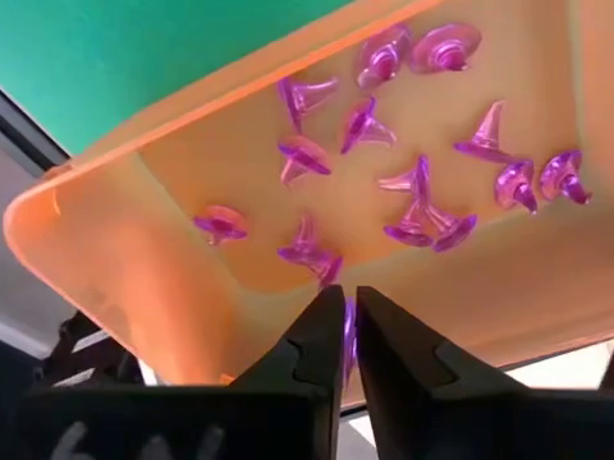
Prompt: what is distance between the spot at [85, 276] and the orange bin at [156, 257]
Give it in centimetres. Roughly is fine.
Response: ~5 cm

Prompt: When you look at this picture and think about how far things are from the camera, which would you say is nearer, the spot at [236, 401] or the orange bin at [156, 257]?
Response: The spot at [236, 401] is closest.

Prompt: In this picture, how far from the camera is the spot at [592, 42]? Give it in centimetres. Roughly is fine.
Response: Close to 14 cm.

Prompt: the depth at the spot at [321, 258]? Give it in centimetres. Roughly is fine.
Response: About 20 cm from the camera.

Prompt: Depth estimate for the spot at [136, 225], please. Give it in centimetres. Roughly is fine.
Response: About 17 cm from the camera.

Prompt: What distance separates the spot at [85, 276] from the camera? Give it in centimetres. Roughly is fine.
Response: It's roughly 14 cm from the lens.

